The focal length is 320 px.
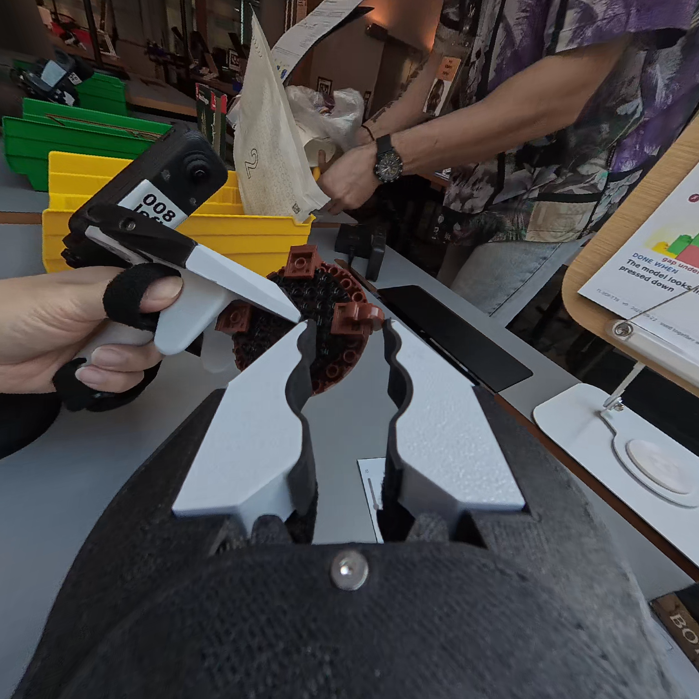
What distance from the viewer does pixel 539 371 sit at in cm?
44.7

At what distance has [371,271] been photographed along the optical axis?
54.3 cm

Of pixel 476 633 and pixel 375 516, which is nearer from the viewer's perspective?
pixel 476 633

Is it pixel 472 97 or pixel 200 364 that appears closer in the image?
pixel 200 364

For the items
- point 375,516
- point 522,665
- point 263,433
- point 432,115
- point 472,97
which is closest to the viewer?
point 522,665

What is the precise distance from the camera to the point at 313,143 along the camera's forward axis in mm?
556

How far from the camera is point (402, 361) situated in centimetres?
10.4

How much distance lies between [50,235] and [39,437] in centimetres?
19.1

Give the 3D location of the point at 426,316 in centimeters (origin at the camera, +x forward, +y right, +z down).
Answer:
(50.2, 12.5, -5.4)

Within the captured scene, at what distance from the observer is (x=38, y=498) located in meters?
0.205

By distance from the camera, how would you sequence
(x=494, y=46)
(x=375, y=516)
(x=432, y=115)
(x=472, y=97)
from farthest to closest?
(x=432, y=115) > (x=472, y=97) > (x=494, y=46) > (x=375, y=516)

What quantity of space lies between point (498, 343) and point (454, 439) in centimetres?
45.8

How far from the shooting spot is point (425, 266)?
8.664ft

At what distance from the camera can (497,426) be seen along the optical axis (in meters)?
0.080

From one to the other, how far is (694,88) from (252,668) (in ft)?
2.494

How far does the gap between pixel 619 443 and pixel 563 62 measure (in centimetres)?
50.0

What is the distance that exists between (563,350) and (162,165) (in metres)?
2.482

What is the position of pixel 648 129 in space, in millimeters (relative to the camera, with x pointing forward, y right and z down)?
(476, 461, -339)

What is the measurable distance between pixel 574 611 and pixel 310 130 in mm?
667

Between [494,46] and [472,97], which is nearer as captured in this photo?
[494,46]

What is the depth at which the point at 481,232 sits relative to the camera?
67.6 centimetres

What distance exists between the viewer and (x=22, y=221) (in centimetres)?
46.7

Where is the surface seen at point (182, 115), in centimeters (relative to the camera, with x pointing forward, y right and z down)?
(143.6, -74.8, -105.5)
